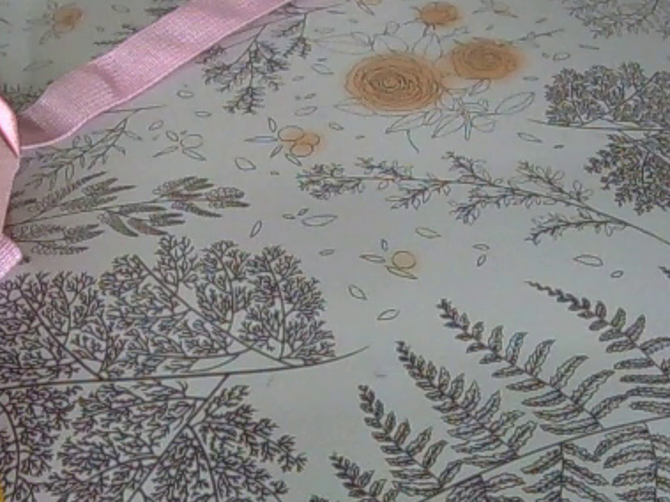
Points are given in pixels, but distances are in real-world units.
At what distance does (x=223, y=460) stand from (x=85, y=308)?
0.067 meters

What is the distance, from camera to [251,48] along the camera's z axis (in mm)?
296

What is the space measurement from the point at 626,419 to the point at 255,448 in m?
0.099

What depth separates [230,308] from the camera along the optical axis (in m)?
0.209

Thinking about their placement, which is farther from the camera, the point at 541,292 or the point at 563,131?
the point at 563,131

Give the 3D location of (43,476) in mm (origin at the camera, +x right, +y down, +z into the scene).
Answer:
(-74, 57, 177)

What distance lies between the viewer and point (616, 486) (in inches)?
6.84

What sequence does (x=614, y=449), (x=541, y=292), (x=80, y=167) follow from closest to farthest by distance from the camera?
1. (x=614, y=449)
2. (x=541, y=292)
3. (x=80, y=167)

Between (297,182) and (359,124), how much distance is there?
39 mm

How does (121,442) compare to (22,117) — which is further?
(22,117)

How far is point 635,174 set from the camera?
0.245 metres

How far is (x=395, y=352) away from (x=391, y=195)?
0.063 m

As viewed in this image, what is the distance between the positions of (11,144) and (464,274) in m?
0.145

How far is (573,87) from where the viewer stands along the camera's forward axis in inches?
10.89

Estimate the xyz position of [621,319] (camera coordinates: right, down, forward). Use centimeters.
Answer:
(8.5, 2.0, 20.6)

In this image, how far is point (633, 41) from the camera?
0.977ft

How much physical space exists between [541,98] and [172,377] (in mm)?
178

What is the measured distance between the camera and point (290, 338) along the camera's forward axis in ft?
0.664

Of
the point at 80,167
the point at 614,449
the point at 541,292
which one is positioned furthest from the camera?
the point at 80,167

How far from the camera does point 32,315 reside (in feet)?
0.681

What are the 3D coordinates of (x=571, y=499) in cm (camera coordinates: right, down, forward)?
(5.8, 6.1, 17.2)

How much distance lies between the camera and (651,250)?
0.729 ft
